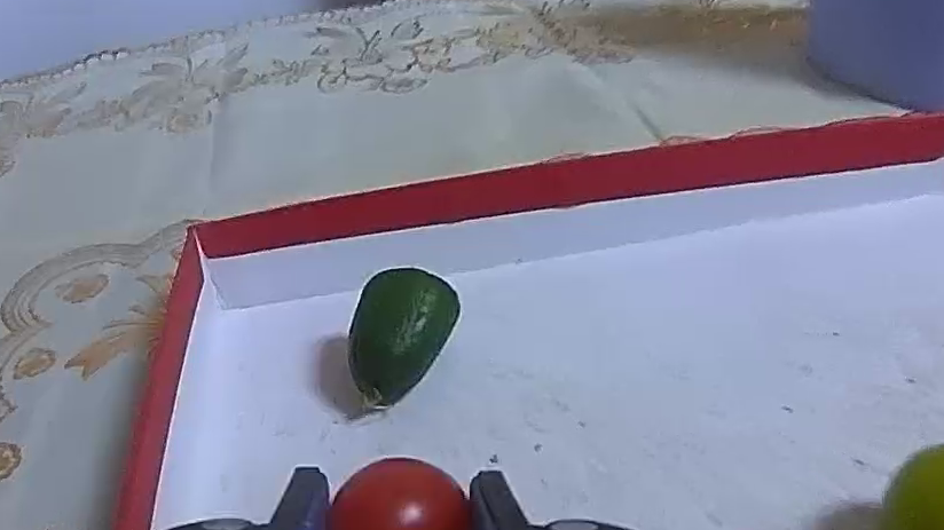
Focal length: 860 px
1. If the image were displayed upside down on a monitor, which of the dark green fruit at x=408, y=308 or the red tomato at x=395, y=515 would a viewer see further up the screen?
the red tomato
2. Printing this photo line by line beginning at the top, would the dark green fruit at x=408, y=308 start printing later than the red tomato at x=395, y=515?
no
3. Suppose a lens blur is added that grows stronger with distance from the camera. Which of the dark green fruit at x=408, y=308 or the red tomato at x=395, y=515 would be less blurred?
the red tomato
